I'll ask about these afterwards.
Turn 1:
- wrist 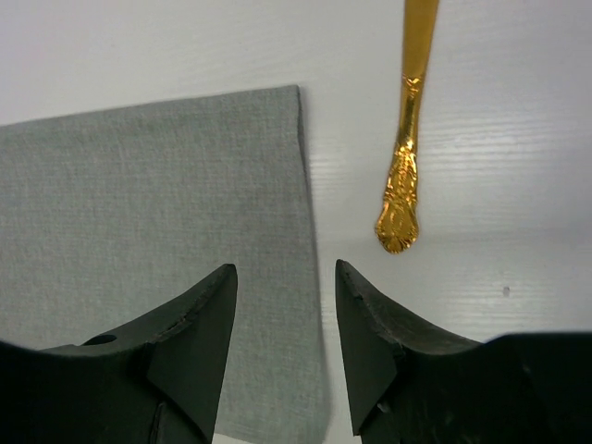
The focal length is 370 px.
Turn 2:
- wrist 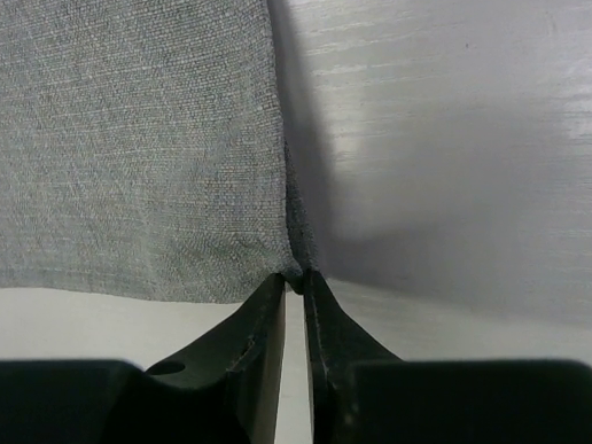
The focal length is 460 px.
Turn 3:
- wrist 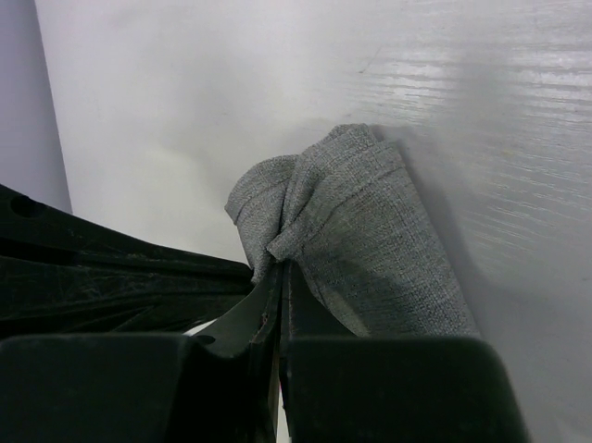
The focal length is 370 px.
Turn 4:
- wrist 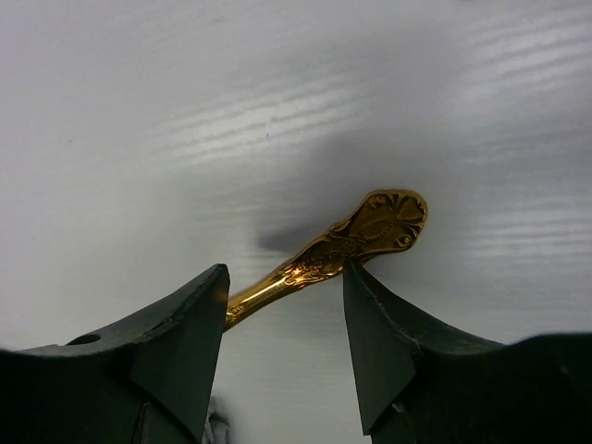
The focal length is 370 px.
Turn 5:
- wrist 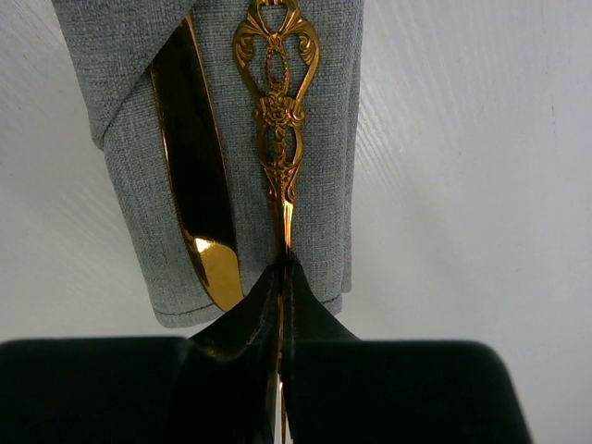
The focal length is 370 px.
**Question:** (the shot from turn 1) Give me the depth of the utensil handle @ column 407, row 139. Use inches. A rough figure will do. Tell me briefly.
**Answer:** The utensil handle @ column 407, row 139 appears at a camera distance of 9 in.

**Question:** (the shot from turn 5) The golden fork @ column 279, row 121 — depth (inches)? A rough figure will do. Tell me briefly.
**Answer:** Looking through the camera, the golden fork @ column 279, row 121 is about 5 in away.

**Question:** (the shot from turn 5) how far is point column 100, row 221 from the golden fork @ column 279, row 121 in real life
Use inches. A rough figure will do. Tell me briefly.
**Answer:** The distance from the golden fork @ column 279, row 121 to point column 100, row 221 is 3 in.

